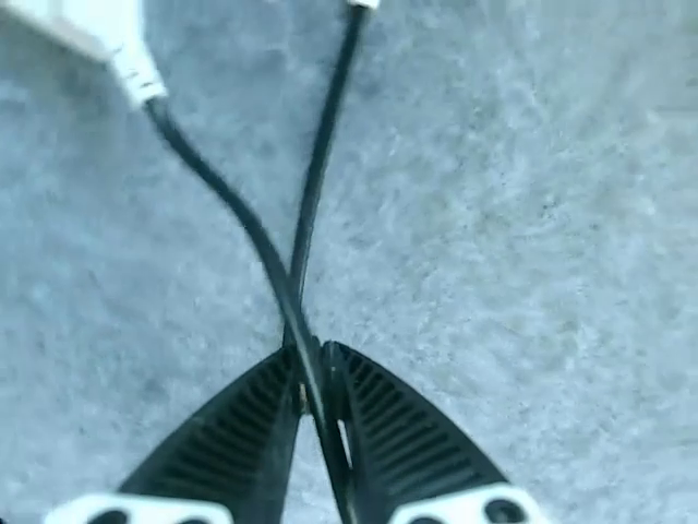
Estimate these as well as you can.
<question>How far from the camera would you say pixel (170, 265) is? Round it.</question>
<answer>The depth of pixel (170, 265) is 18 cm.</answer>
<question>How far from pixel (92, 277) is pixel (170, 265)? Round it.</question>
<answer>The distance from pixel (170, 265) to pixel (92, 277) is 3 cm.</answer>
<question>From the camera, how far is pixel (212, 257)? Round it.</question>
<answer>Looking through the camera, pixel (212, 257) is about 18 cm away.</answer>
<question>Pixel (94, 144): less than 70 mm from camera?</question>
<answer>No</answer>
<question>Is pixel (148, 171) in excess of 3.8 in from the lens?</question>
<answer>Yes</answer>
